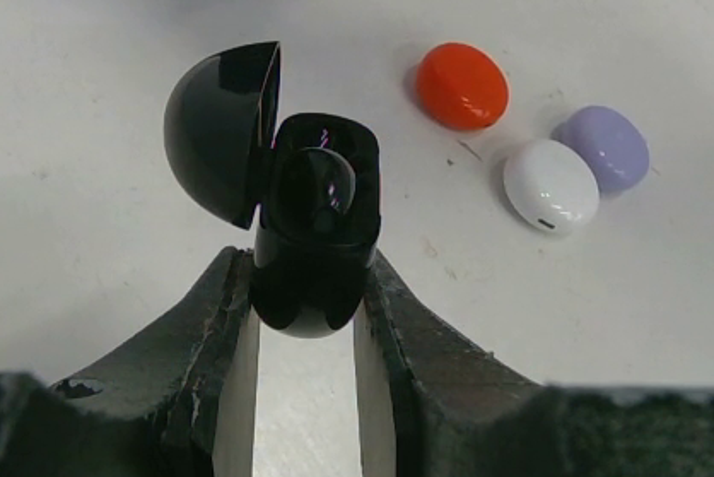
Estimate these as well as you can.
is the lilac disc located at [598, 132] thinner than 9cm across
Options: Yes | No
Yes

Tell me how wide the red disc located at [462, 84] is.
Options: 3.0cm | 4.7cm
4.7cm

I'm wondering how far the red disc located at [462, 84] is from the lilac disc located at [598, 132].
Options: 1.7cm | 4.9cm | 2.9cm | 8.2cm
8.2cm

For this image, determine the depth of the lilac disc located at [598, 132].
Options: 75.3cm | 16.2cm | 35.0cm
35.0cm

